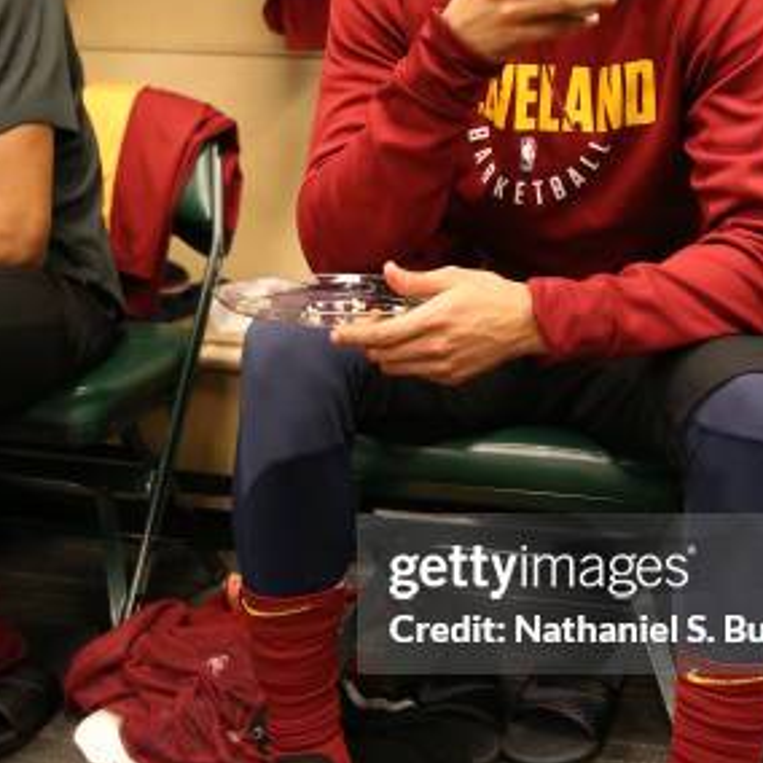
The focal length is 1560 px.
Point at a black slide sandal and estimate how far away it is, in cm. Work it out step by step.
Location: (560, 721)
Edge pixels: (506, 756), (621, 681)
Span in pixels = √((621 − 506)² + (756 − 681)²) = 137 px
Physical span ≈ 15.6 cm
Depth = focal length × physical span / span in pixels = 1560 × 15.6 / 137 = 177.6 cm
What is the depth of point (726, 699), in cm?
134.1
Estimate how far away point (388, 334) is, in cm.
135.0
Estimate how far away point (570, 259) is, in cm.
159.0
